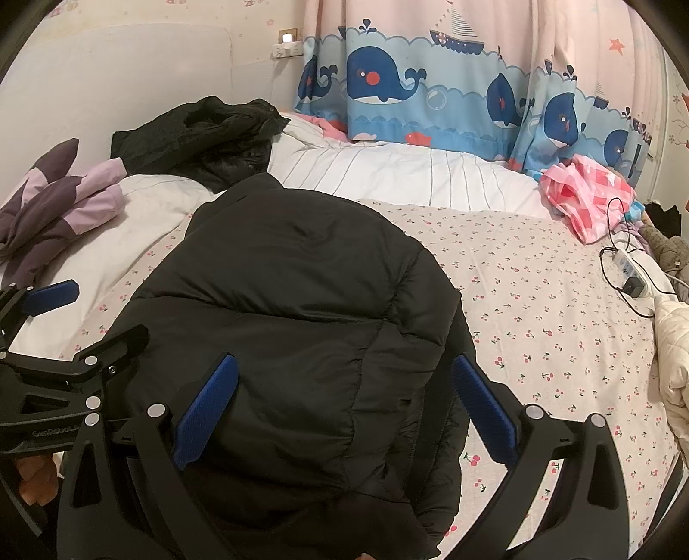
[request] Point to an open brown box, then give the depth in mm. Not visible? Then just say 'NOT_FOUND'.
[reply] NOT_FOUND
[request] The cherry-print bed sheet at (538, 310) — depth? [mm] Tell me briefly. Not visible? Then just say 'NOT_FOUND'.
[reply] In this image, the depth of the cherry-print bed sheet at (538, 310) is roughly 339 mm.
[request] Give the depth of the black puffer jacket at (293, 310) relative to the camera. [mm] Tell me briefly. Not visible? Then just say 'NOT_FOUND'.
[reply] The black puffer jacket at (293, 310) lies at roughly 165 mm from the camera.
